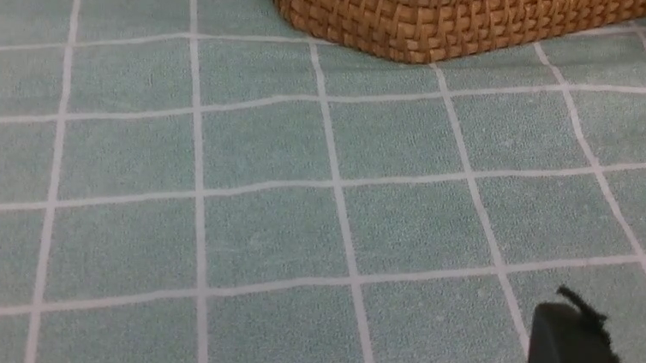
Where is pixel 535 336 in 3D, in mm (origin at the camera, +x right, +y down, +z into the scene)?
(31, 22, 112)

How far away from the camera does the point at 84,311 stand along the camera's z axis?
23.0cm

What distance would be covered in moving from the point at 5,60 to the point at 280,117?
11.0 cm

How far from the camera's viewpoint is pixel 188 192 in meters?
0.261

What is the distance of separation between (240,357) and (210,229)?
47 millimetres

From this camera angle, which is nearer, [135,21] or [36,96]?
[36,96]

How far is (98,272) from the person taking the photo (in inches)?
9.41

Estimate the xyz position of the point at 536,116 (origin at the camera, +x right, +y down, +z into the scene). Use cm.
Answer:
(8.1, -2.5, 29.4)

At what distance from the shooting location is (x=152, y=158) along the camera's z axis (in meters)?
0.270

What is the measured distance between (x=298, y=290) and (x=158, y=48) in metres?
0.125

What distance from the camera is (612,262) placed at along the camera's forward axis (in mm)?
252

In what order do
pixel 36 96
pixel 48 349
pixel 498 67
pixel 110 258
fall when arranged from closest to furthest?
pixel 48 349 < pixel 110 258 < pixel 36 96 < pixel 498 67

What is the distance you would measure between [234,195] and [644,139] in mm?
154

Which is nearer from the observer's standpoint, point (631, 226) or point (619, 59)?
point (631, 226)

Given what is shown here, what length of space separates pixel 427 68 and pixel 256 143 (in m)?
0.079

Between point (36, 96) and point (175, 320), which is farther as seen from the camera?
point (36, 96)

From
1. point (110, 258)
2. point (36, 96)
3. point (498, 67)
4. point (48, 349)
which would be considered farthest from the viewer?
point (498, 67)

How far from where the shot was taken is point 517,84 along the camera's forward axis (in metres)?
0.306

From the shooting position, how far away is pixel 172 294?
0.772ft

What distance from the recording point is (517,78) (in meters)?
0.308

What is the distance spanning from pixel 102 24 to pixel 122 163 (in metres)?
0.078

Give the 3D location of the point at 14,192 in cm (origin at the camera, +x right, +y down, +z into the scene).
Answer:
(-10.2, 0.4, 25.7)

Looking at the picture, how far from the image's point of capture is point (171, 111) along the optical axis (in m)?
0.285
